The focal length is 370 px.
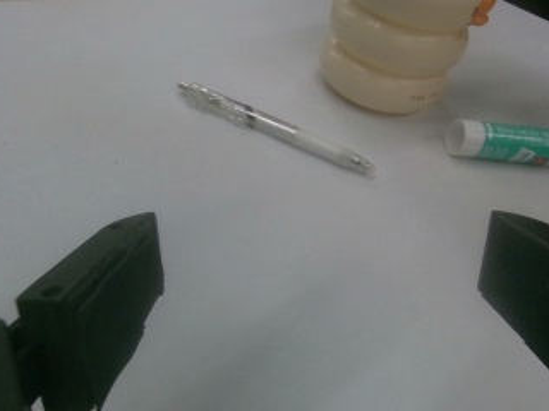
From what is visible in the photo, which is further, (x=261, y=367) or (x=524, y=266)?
(x=261, y=367)

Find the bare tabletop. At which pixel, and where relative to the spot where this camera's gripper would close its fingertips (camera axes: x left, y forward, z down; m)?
[282,283], offset (0.009, 0.060, 0.029)

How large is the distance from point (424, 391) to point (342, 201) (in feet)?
0.344

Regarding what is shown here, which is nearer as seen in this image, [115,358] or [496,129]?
[115,358]

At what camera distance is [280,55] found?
1.069ft

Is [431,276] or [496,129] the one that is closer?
[431,276]

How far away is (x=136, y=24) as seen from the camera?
330 millimetres

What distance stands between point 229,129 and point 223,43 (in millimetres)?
124

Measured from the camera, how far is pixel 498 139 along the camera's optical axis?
244mm

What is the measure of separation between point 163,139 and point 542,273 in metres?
0.207

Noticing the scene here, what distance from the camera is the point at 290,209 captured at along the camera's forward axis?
0.205 m

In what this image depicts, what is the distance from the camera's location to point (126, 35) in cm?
31.4

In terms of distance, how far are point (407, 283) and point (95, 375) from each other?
0.501ft

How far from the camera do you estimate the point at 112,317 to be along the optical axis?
0.229 ft

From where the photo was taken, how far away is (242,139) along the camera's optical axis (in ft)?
0.788

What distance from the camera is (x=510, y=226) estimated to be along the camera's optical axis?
82 mm

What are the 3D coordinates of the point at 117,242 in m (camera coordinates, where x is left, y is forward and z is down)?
(0.033, 0.078, 0.008)

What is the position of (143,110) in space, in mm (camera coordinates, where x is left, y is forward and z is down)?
(86, 247, -63)
